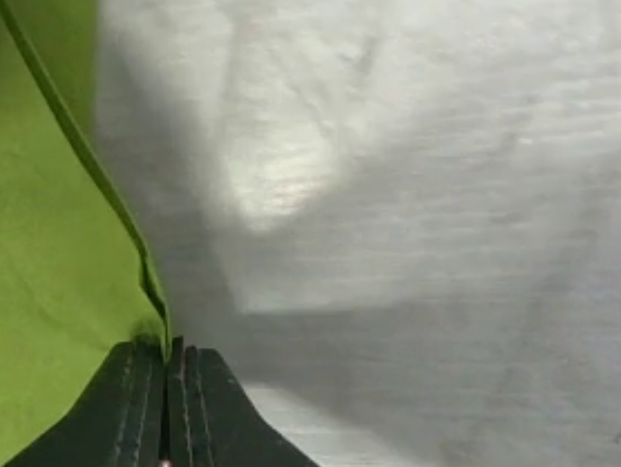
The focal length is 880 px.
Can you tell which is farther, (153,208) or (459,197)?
(153,208)

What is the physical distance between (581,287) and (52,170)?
0.085 meters

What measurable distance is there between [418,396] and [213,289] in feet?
0.125

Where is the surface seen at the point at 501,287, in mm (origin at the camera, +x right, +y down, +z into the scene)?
(27, 8, 131)

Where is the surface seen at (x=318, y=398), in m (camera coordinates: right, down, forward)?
(0.001, 0.028, 0.150)

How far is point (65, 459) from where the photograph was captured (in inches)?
3.47

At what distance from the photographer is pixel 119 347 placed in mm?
134

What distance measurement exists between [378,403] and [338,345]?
1.1 centimetres

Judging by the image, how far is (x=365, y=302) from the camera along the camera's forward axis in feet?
0.460

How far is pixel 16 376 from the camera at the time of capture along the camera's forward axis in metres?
0.164

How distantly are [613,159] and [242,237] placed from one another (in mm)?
57

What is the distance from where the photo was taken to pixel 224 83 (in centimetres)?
13.7

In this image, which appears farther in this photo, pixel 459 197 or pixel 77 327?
pixel 77 327

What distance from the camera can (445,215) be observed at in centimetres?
13.0

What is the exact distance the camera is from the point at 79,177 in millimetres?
146

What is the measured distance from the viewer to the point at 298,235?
0.462ft

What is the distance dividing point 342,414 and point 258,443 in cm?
5.5

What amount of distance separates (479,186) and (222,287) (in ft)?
0.154

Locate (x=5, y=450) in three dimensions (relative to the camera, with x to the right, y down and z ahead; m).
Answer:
(-0.062, 0.045, 0.173)

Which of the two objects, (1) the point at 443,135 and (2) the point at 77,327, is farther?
(2) the point at 77,327

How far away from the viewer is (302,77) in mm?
132
